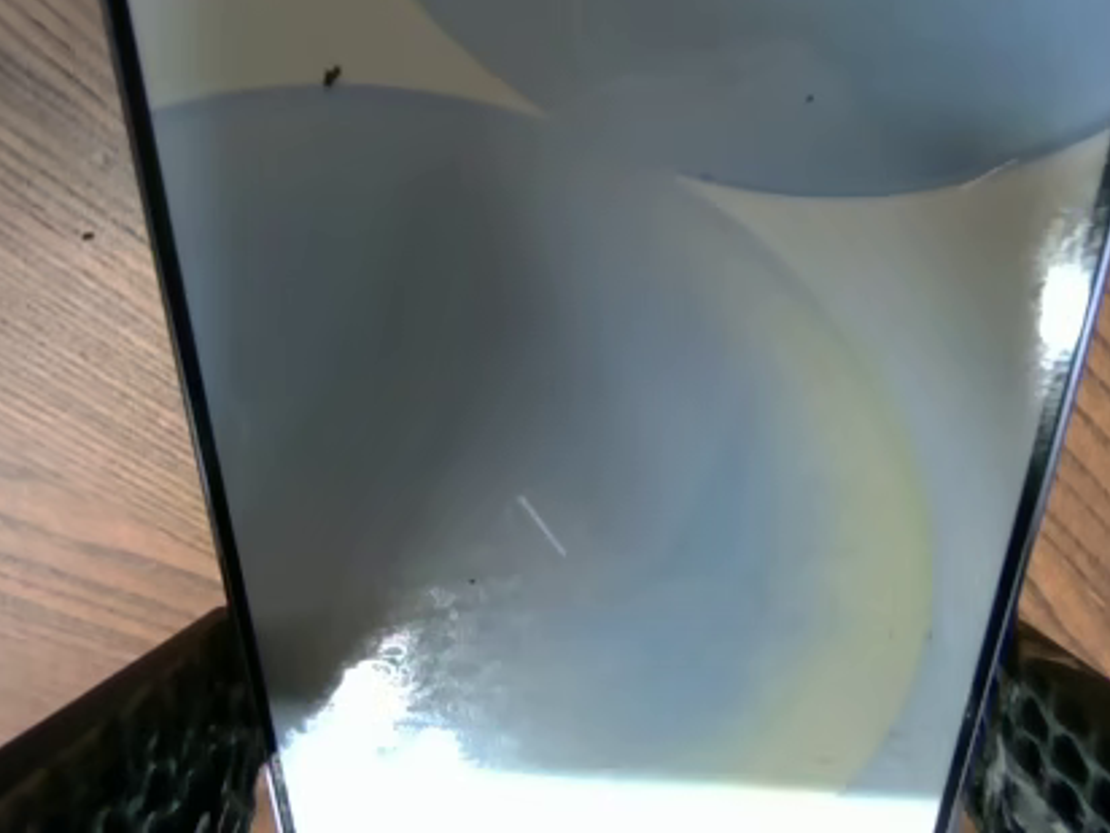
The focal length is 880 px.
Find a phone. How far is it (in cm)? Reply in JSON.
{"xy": [639, 146], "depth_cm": 6.3}
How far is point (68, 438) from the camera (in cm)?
19.2
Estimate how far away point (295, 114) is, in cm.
6.3
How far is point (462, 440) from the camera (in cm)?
7.3
